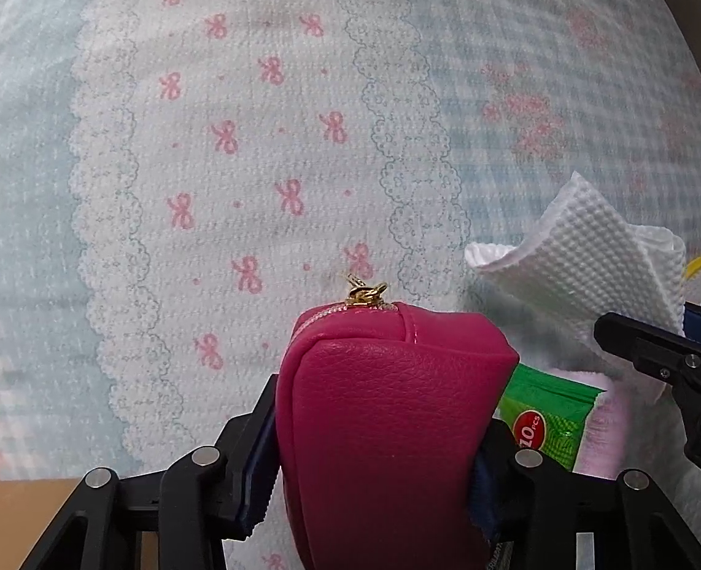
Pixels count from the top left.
If I'm looking through this camera, how far away is the point at (115,499) in mm?
=> 60
What's the camera depth reading for the point at (660,128) in mm?
=> 203
Could you work out the distance between the point at (253,152) and the point at (115,499) in mm?
=> 140
What depth would a depth sensor at the camera report for the point at (253,152) in mm?
=> 155
The point at (303,329) is how far from the camera in mm?
=> 94
How far from the point at (62,164) is the point at (650,233) in mm?
=> 256
